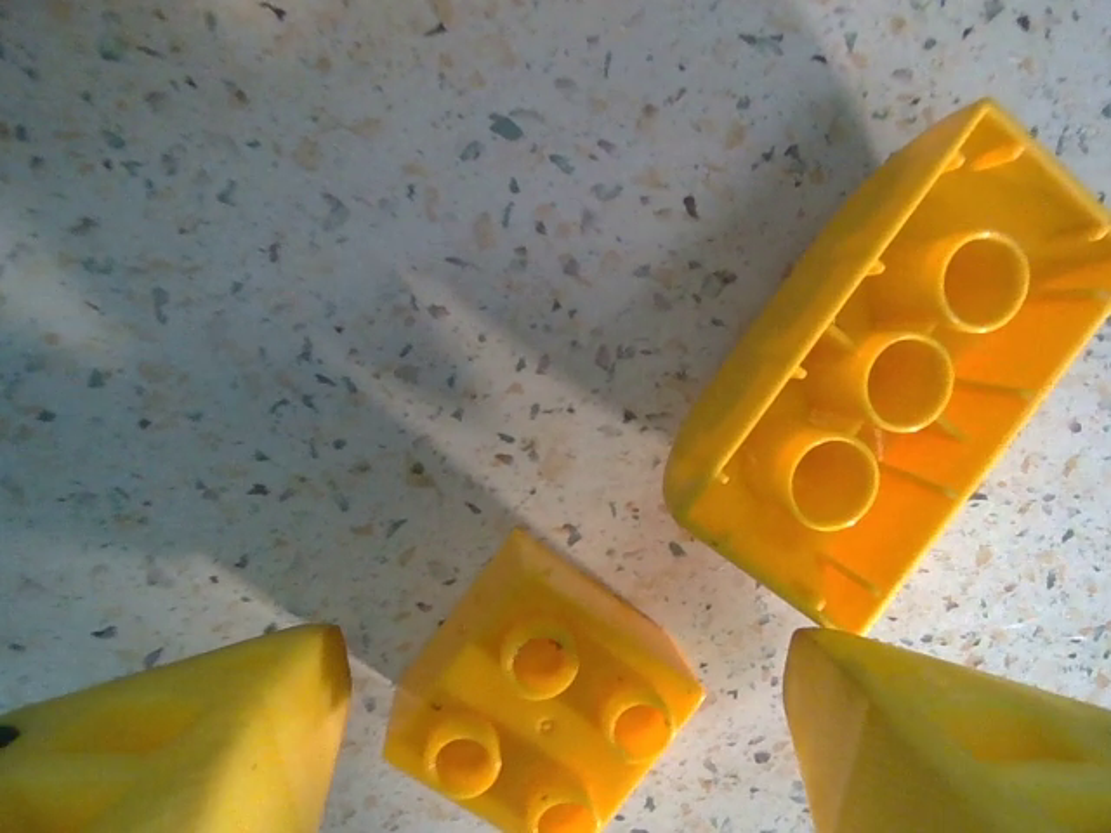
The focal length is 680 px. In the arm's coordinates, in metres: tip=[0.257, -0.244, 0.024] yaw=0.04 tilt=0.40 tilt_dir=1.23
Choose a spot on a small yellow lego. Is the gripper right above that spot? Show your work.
Small yellow lego: pixel (542, 696)
Going straight down, the gripper lands at: (564, 663)
Error right in the image ~ -0.004 m
Error up in the image ~ -0.001 m
Image right, in the arm's axes = (cos(yaw), sin(yaw)) = (cos(0.04), sin(0.04)) = (0.999, 0.040)
Image up, in the arm's axes = (-sin(yaw), cos(yaw)) = (-0.040, 0.999)
Move = error right * image right + error up * image up = -0.004 * (0.999, 0.040) + (-0.001) * (-0.040, 0.999) = (-0.004, -0.001) m
Target = tip + move = (0.257, -0.244) + (-0.004, -0.001) = (0.253, -0.245) m
Distance to move = sqrt((-0.004)**2 + (-0.001)**2) = 0.004 m
Lined up (within 0.02 m)? 0.004 < 0.02, so yes
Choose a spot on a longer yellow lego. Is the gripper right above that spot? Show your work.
Longer yellow lego: pixel (894, 459)
Going straight down, the gripper lands at: (564, 663)
Error right in the image ~ 0.044 m
Error up in the image ~ 0.028 m
Image right, in the arm's axes = (cos(yaw), sin(yaw)) = (cos(0.04), sin(0.04)) = (0.999, 0.040)
Image up, in the arm's axes = (-sin(yaw), cos(yaw)) = (-0.040, 0.999)
Move = error right * image right + error up * image up = 0.044 * (0.999, 0.040) + 0.028 * (-0.040, 0.999) = (0.043, 0.030) m
Target = tip + move = (0.257, -0.244) + (0.043, 0.030) = (0.300, -0.214) m
Distance to move = sqrt(0.043**2 + 0.030**2) = 0.052 m
Lined up (within 0.02 m)? 0.052 >= 0.02, so no
